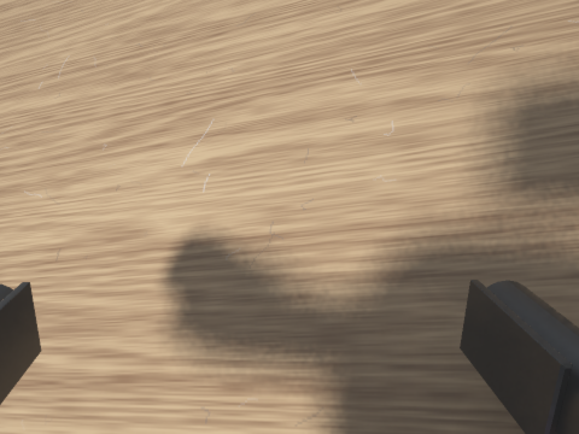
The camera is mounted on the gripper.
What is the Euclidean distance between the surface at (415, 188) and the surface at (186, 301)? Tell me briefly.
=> Around 7.9 centimeters, point to point.
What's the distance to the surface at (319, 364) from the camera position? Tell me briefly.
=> The surface at (319, 364) sits about 11.7 centimeters away.
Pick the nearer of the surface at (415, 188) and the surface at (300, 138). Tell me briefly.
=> The surface at (415, 188) is in front.
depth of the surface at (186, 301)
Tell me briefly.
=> About 13.8 centimeters.
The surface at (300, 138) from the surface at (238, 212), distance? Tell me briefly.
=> I get 3.6 centimeters.
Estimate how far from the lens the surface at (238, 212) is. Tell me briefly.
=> The depth is 15.2 centimeters.
